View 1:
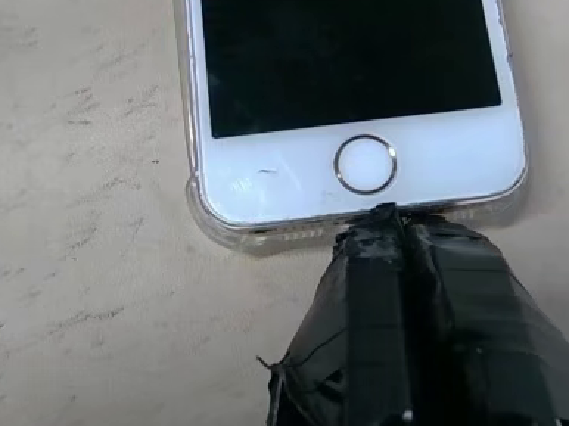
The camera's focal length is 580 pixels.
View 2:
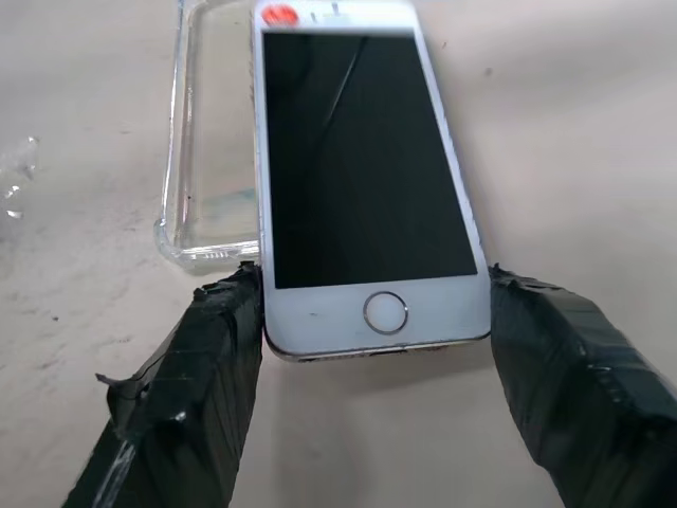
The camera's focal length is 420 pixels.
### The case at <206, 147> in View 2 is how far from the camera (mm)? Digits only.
147

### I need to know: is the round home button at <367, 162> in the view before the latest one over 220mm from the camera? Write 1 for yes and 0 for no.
0

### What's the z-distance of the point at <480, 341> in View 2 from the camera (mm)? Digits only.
107

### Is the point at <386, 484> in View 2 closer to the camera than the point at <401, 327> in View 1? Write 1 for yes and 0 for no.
0

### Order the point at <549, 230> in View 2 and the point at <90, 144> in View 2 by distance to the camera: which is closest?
point at <549, 230> in View 2

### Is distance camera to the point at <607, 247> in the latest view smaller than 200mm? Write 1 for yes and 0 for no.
1

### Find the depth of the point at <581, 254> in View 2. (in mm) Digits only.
113

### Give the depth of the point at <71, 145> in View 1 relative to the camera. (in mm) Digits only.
115

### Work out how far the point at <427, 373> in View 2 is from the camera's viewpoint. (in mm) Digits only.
106

